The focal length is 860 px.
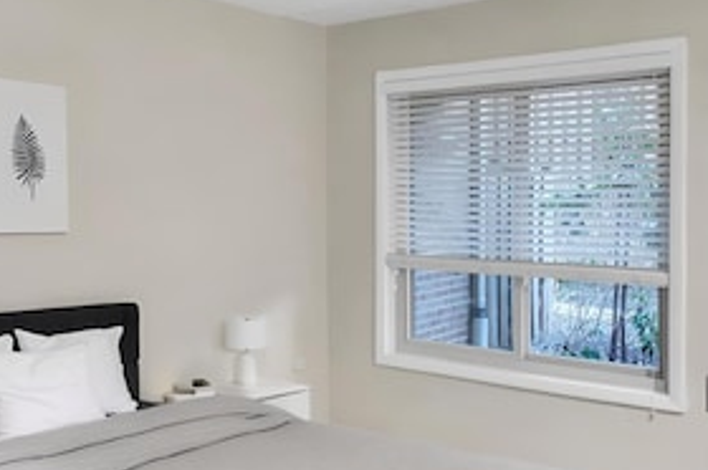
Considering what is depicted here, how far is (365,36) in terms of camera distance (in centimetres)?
484

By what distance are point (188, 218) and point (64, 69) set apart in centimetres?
93

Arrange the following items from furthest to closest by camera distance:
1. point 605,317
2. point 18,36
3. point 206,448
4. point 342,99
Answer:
1. point 342,99
2. point 605,317
3. point 18,36
4. point 206,448

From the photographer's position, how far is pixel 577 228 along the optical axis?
418cm

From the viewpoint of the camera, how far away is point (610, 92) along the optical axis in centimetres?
405

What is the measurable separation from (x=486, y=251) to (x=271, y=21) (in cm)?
169

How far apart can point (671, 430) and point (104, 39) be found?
3055 mm

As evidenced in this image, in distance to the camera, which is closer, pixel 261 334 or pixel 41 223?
pixel 41 223

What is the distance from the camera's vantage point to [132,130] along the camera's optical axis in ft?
12.8

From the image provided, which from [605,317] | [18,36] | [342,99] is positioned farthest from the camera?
[342,99]

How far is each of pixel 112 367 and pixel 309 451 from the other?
0.99 m

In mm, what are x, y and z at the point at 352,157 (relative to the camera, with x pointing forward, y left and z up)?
(4907, 9, 442)

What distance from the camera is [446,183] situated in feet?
15.3

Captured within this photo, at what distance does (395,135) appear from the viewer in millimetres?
4820

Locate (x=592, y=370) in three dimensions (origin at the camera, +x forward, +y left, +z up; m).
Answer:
(4.22, -1.17, -0.66)

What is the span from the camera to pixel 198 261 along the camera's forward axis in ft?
13.8

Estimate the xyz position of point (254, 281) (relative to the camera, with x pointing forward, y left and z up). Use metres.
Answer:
(4.54, 0.53, -0.25)

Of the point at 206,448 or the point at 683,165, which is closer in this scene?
the point at 206,448

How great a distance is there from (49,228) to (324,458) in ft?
5.18

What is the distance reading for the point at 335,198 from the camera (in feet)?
16.4

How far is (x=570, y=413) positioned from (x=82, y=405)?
7.58 ft

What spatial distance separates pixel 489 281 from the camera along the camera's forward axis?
462 centimetres

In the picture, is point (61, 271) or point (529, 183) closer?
point (61, 271)
